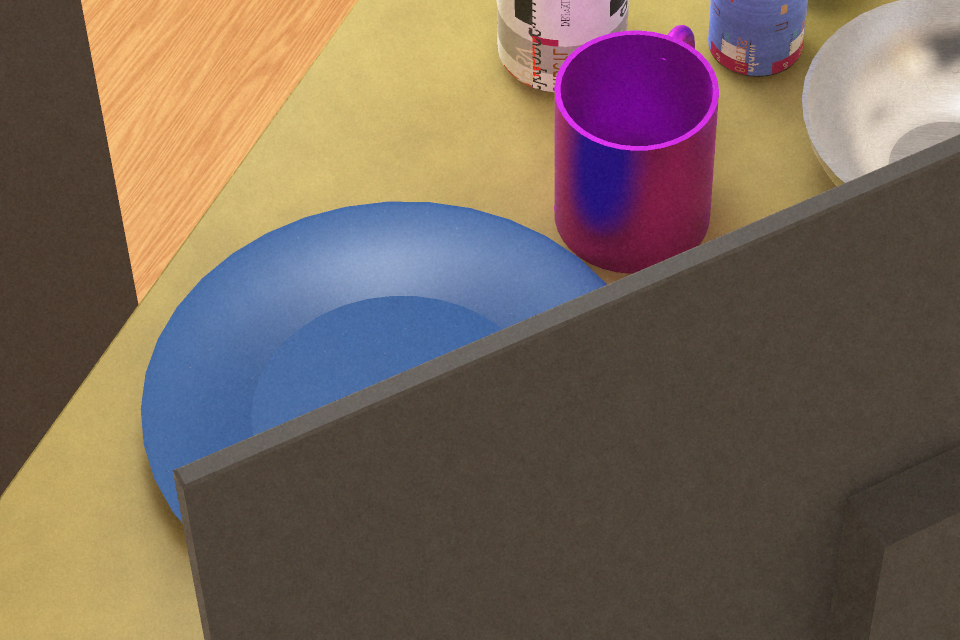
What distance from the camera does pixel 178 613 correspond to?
1.301m

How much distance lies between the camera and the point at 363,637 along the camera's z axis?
904 mm

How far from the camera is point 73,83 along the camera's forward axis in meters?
2.023

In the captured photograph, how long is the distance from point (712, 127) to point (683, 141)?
0.085 feet

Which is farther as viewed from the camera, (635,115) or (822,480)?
(635,115)

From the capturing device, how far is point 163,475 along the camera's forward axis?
1.331 meters

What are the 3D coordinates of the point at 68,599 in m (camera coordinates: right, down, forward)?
(-0.198, 0.134, 1.307)

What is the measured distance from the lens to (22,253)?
6.698 ft

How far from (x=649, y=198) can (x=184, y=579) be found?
30.3 cm

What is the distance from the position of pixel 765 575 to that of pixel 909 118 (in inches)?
20.84

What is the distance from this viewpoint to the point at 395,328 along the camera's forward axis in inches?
55.15

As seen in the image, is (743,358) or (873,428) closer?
(743,358)

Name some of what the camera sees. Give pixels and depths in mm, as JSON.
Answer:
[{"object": "mug", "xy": [626, 184], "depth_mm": 1371}]

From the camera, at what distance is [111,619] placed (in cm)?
130.0

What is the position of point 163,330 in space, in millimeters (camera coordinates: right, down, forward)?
(-161, 5, 1387)

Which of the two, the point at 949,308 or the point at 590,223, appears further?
the point at 590,223

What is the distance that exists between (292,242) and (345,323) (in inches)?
2.17

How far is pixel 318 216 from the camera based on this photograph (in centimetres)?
143.3
